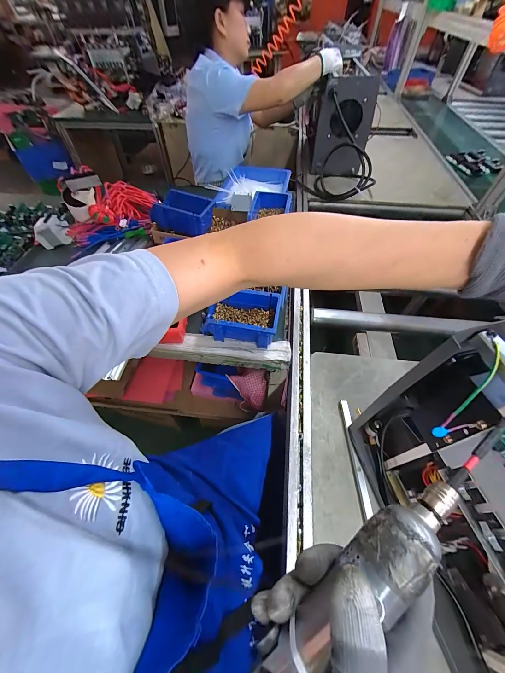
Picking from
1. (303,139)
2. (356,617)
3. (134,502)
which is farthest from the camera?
(303,139)

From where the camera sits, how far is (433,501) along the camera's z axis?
18.3 cm

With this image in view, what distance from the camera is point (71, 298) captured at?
0.604 ft

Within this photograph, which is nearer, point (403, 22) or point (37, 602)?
point (37, 602)

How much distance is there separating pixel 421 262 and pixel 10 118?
274.4 centimetres

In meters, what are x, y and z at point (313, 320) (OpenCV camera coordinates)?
(0.162, -0.042, 0.688)

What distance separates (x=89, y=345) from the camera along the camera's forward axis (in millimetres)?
198

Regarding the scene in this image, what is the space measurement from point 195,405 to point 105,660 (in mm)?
714

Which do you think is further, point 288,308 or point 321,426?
point 288,308

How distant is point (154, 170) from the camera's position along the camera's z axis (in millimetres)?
2150

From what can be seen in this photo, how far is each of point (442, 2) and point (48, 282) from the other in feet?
8.239

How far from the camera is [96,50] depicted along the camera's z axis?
169.4cm

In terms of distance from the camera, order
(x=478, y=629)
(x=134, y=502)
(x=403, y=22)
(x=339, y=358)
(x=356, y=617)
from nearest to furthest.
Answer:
1. (x=356, y=617)
2. (x=134, y=502)
3. (x=478, y=629)
4. (x=339, y=358)
5. (x=403, y=22)

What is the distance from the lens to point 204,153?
1158 mm

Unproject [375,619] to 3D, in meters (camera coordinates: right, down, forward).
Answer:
(0.060, 0.139, 0.127)

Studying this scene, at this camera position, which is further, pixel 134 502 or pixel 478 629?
pixel 478 629

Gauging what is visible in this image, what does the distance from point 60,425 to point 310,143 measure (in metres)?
1.523

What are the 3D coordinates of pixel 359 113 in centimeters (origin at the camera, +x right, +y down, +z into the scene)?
(39.4, -82.5, 95.2)

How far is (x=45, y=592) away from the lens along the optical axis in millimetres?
144

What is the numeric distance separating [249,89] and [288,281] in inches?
39.15

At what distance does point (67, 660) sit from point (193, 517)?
0.117 metres

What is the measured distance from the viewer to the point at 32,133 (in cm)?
176.1

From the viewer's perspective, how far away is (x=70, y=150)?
178.1cm
